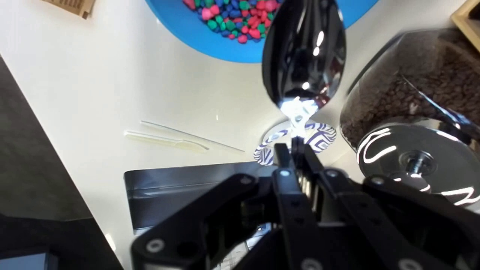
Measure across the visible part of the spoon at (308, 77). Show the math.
Real size ≈ 4.2 cm
Edges: (262, 77), (341, 77)
Apparent size = 341 - 262 = 79 px
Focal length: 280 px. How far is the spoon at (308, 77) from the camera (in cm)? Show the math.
Distance = focal length * real size / apparent size = 280 * 4.2 / 79 = 14.9 cm
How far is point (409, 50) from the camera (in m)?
0.312
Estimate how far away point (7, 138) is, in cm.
181.3
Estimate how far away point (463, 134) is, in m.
0.263
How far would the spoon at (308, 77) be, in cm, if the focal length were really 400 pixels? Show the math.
Distance = focal length * real size / apparent size = 400 * 4.2 / 79 = 21.3 cm
